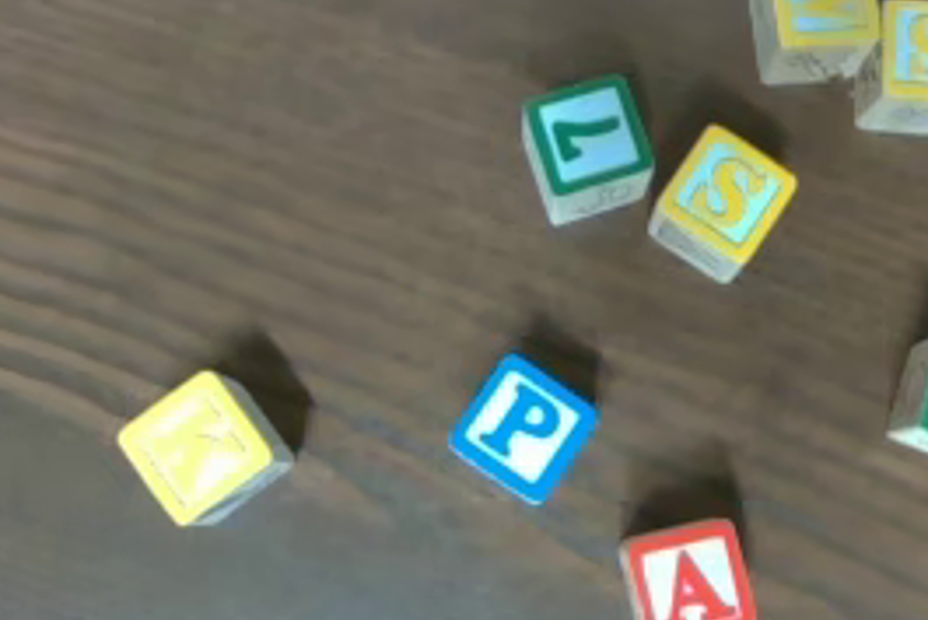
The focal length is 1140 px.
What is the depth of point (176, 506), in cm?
29.5
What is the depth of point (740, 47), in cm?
35.6
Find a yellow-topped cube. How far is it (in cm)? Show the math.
Location: (817, 26)
Endpoints: (751, 14), (877, 14)
Apparent span = 877 - 751 = 126 px
Physical span ≈ 3.6 cm
Depth = focal length * physical span / apparent span = 1140 * 3.6 / 126 = 32.6 cm
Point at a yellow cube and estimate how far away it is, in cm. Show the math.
Location: (201, 446)
Endpoints: (150, 489), (257, 410)
Apparent span = sqrt((257 - 150)^2 + (489 - 410)^2) = 133 px
Physical span ≈ 3.4 cm
Depth = focal length * physical span / apparent span = 1140 * 3.4 / 133 = 29.1 cm
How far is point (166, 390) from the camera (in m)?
0.33
